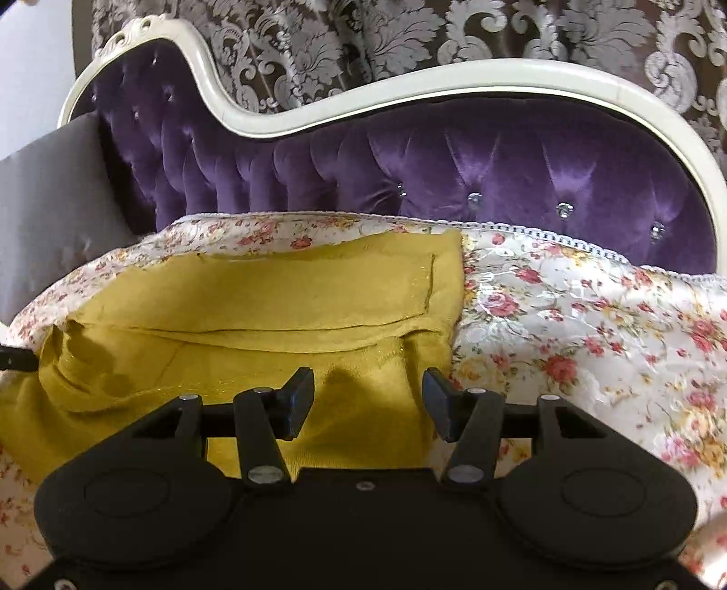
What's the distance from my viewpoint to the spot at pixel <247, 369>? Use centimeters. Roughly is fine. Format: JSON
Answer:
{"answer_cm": 20}
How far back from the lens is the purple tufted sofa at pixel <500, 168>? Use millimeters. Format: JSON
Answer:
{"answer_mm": 289}
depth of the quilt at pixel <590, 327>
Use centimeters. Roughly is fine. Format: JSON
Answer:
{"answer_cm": 19}
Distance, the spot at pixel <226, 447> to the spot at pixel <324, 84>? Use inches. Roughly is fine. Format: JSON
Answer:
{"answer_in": 18}
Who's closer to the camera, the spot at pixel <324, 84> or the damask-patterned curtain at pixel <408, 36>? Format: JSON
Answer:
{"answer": "damask-patterned curtain at pixel <408, 36>"}
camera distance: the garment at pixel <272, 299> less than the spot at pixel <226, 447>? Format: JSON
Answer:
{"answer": false}
